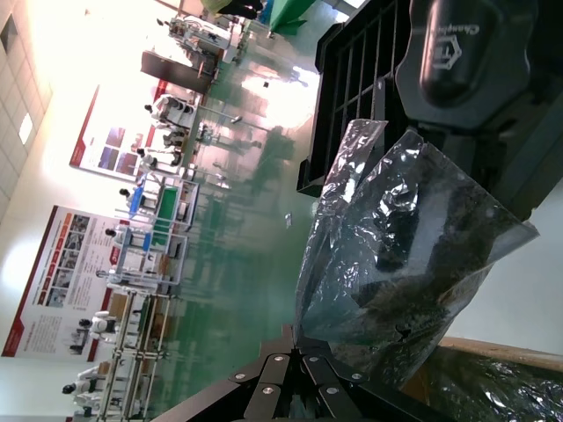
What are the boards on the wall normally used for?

displaying information and pictures

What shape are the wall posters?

rectangular

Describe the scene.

A gripper is at a crumpled clear plastic bag, next to black plastic equipment, in a large room with a shiny green floor. The view is turned sideways, with a row of white robots and metal-framed tables or racks in the background. Posters with red borders hang on the white wall behind them.

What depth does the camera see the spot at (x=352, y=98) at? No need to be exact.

0.6 m

